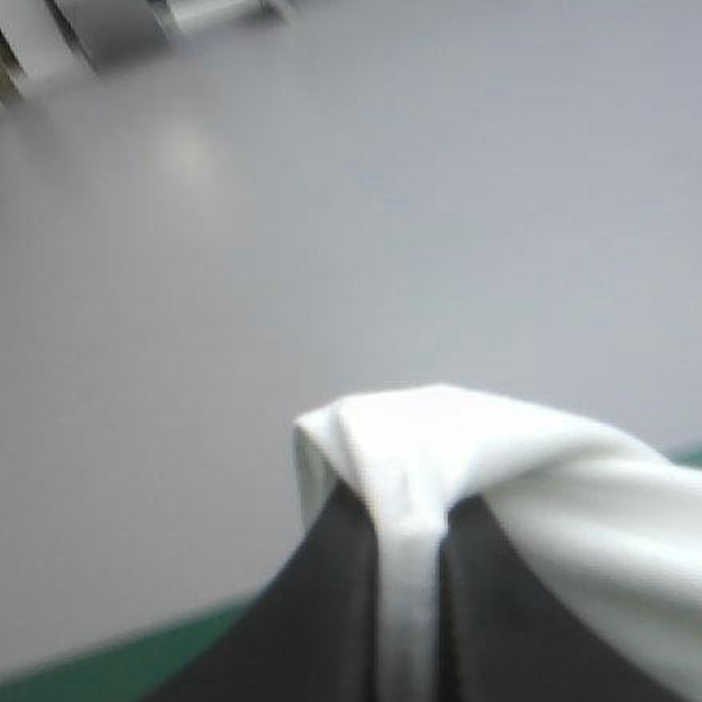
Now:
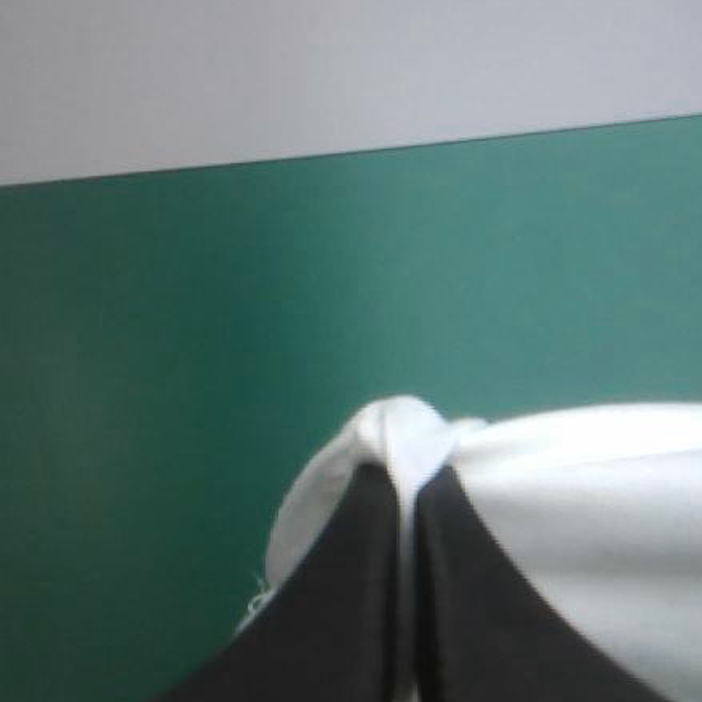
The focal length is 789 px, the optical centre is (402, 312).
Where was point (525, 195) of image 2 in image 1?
hidden
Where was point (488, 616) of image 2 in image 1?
on the gripper
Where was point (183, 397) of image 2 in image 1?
out of view
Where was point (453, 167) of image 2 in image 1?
hidden
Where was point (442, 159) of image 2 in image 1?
hidden
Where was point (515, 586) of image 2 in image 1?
on the gripper
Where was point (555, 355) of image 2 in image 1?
out of view
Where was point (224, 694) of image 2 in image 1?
on the gripper
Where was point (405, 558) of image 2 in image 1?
on the gripper
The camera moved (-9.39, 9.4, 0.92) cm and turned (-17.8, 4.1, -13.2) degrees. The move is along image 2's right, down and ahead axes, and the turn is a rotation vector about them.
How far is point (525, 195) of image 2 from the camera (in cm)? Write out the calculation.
In image 1: hidden, so can't triangulate
Estimated depth: about 59.5 cm
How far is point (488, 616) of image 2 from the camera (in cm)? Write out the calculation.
In image 1: it moves with the camera, so can't triangulate
Estimated depth: about 7.7 cm
